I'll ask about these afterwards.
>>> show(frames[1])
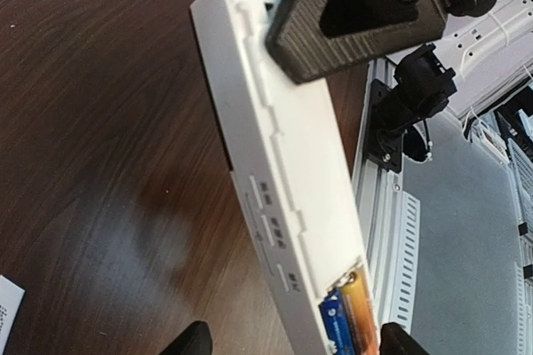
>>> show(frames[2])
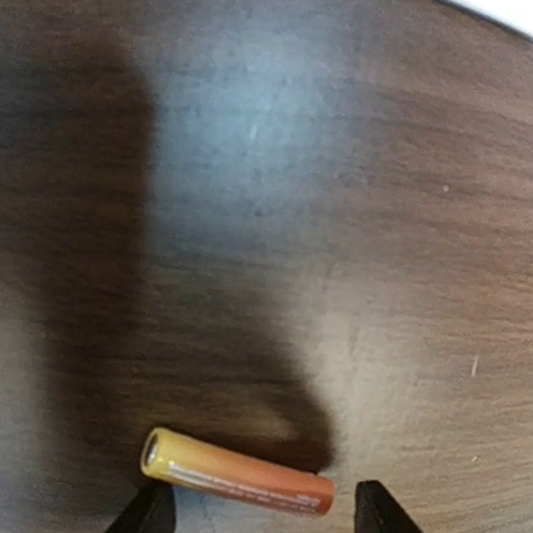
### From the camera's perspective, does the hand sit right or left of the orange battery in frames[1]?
left

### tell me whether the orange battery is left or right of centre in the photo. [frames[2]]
left

